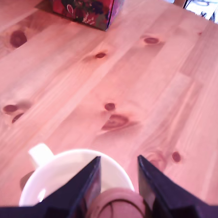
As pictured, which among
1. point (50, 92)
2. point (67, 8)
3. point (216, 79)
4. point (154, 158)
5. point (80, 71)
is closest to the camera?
point (154, 158)

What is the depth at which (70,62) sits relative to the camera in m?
0.350

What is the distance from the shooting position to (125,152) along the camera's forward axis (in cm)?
27.1

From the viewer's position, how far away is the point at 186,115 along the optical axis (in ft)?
1.045

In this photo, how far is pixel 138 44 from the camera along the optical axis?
40.1 centimetres

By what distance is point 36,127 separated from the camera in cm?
27.4

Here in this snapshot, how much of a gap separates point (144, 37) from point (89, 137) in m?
0.237

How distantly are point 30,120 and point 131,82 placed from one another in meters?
0.158

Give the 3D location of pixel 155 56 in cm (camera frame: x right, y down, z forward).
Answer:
(8.1, -9.1, 38.8)

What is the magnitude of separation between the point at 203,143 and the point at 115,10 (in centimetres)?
27.6

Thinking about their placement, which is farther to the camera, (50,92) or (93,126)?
(50,92)

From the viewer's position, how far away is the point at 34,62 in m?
0.338

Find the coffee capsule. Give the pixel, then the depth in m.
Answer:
[115, 210], 0.085 m

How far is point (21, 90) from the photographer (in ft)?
0.999

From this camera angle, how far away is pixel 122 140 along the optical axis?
0.280 metres

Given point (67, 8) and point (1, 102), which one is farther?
point (67, 8)

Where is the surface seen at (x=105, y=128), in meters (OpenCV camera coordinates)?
(-0.004, 0.025, 0.287)

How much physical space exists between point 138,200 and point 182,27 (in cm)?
44.0
